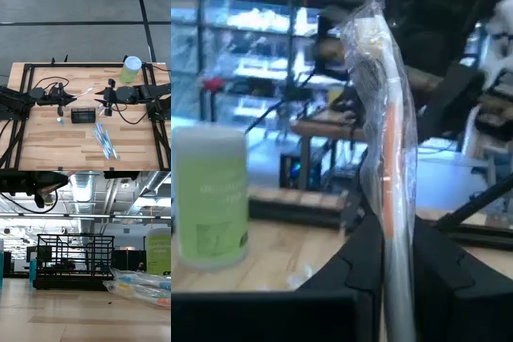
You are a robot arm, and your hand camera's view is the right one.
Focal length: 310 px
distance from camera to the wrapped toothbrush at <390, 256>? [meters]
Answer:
0.087 meters.
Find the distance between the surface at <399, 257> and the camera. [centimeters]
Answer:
8.7 centimeters.
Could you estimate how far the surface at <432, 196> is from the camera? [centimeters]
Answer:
285.4 centimeters.
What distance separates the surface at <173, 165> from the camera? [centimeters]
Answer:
45.7 centimeters.
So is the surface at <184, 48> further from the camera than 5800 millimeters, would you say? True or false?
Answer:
False.
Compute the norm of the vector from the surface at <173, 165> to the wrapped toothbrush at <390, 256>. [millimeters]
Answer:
450 millimeters.
